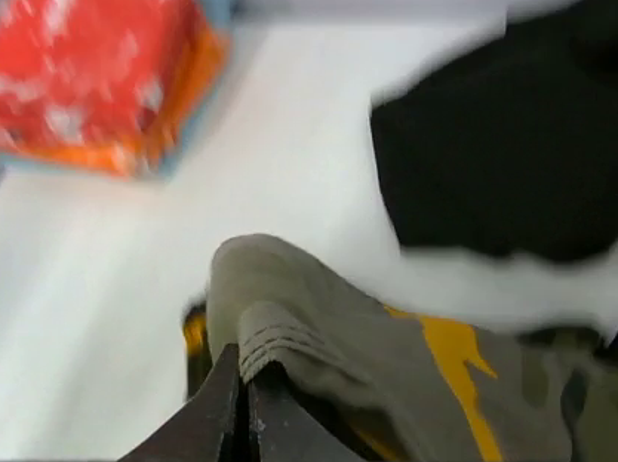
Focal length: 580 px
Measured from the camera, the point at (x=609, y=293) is 441 mm away.
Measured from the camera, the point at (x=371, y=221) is 542 mm away.
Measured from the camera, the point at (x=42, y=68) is 712 mm away.
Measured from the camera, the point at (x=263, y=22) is 736 mm away.
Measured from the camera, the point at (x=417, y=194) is 504 mm away.
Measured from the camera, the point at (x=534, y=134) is 418 mm away.
